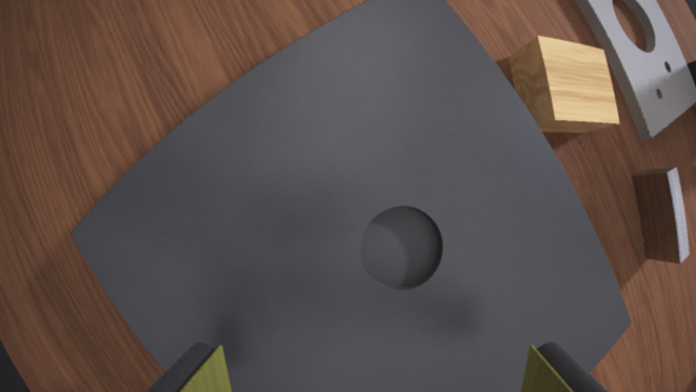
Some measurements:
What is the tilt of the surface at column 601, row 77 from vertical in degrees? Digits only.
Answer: 90
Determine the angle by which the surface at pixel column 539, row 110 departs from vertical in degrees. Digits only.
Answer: 0
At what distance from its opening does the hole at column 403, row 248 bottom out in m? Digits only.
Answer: 0.006
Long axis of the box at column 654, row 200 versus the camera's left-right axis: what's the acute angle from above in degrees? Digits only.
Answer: 70
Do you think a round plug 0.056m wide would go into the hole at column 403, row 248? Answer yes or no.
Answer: No.
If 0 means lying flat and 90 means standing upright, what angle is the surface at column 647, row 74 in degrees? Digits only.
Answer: 0
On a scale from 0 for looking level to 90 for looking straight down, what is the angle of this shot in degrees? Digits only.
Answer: 85
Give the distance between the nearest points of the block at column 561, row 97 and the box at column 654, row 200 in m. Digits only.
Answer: 0.052
